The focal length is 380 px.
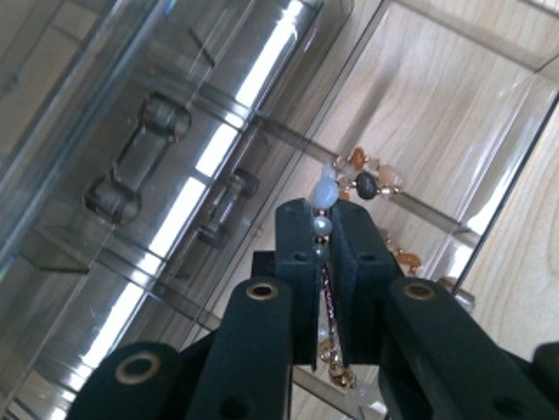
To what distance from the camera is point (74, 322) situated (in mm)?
115

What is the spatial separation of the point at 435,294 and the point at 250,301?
0.112 ft

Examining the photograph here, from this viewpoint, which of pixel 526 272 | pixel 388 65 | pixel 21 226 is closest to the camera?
pixel 21 226

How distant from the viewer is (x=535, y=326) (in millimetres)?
151

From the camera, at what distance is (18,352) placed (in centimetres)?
9.9

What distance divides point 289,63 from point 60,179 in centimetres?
12.4

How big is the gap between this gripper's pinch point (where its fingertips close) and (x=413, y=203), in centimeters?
7.4

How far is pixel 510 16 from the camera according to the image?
174 millimetres

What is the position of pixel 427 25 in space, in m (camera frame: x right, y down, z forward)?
(0.071, -0.089, 0.181)

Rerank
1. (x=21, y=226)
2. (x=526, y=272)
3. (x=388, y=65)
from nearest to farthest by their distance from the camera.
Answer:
(x=21, y=226) → (x=526, y=272) → (x=388, y=65)

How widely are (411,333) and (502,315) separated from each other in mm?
118

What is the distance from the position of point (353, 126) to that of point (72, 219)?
0.421 ft

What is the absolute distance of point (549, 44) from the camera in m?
0.17

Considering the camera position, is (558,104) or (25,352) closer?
(25,352)

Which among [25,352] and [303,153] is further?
[303,153]

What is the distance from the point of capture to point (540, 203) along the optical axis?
0.16m

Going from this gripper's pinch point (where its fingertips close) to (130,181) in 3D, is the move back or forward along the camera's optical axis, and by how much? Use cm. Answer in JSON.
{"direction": "back", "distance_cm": 1.7}

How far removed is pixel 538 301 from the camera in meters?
0.15

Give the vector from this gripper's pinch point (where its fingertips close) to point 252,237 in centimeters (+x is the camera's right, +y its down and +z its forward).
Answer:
(-2.2, 0.5, 6.5)

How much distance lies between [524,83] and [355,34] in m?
0.08

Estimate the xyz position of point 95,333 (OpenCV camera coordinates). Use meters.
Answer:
(-0.063, 0.042, 0.129)

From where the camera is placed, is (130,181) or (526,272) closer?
(130,181)

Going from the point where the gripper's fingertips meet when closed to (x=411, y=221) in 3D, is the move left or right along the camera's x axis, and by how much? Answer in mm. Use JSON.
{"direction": "right", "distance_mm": 48}

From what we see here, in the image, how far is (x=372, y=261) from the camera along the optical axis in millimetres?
79

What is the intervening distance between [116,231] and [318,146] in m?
0.10

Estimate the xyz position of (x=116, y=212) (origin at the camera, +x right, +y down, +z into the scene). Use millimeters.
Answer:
(-41, 1, 95)

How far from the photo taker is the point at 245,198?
165 mm
